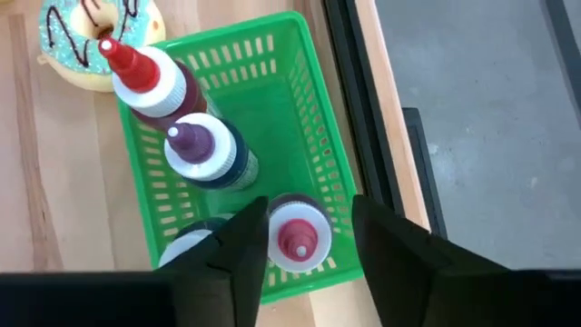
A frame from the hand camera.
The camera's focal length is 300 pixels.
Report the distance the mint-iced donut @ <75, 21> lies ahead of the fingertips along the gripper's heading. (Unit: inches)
4.8 inches
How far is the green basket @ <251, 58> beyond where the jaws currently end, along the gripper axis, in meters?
0.106 meters
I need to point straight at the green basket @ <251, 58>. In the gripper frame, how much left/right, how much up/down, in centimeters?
left 3.5 centimeters, up 5.1 centimeters
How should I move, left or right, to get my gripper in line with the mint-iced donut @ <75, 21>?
left
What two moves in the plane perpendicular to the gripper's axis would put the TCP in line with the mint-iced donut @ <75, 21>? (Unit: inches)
left 6.1 inches, up 2.9 inches
